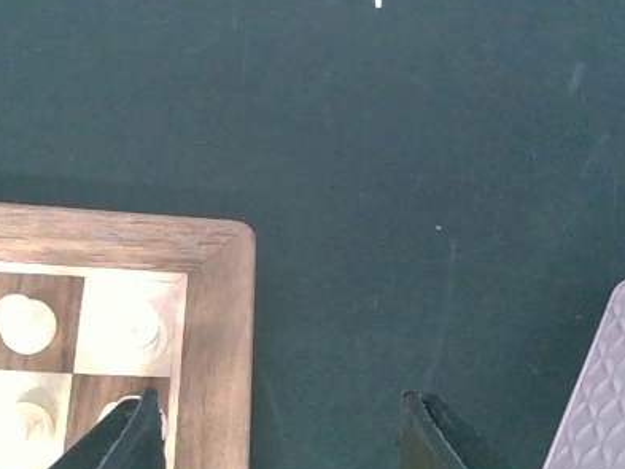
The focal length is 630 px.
By my estimate, the spot at (201, 414) is 19 centimeters from the camera.
Relative to the camera, the spot at (86, 375) sits at a depth of 19 centimeters.
From the lens, the spot at (2, 236) is about 19 centimeters away.
